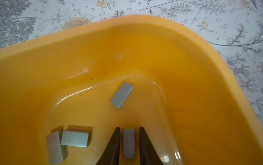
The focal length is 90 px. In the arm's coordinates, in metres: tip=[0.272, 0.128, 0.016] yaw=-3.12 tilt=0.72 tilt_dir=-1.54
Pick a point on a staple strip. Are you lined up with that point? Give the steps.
Staple strip: at (128, 143)
Going straight down, the gripper lands at: (128, 132)
Error right in the image ≈ 0.000 m
Error up in the image ≈ -0.009 m
Image right, in the arm's axes = (cos(yaw), sin(yaw)) = (cos(-3.12), sin(-3.12)) = (-1.000, -0.022)
Image up, in the arm's axes = (-sin(yaw), cos(yaw)) = (0.022, -1.000)
Move = error right × image right + error up × image up = 0.000 × (-1.000, -0.022) + (-0.009) × (0.022, -1.000) = (0.000, 0.009) m
New position = tip + move = (0.272, 0.128) + (0.000, 0.009) = (0.272, 0.137) m
Distance to move = √(0.000² + 0.009²) = 0.009 m
Lined up (within 0.02 m)? 0.009 < 0.02, so yes
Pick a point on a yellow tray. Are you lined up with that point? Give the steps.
Yellow tray: at (185, 42)
Going straight down, the gripper lands at: (128, 132)
Error right in the image ≈ 0.034 m
Error up in the image ≈ 0.058 m
Image right, in the arm's axes = (cos(yaw), sin(yaw)) = (cos(-3.12), sin(-3.12)) = (-1.000, -0.022)
Image up, in the arm's axes = (-sin(yaw), cos(yaw)) = (0.022, -1.000)
Move = error right × image right + error up × image up = 0.034 × (-1.000, -0.022) + 0.058 × (0.022, -1.000) = (-0.033, -0.059) m
New position = tip + move = (0.272, 0.128) + (-0.033, -0.059) = (0.239, 0.069) m
Distance to move = √((-0.033)² + (-0.059)²) = 0.068 m
Lined up (within 0.02 m)? 0.068 ≥ 0.02, so no
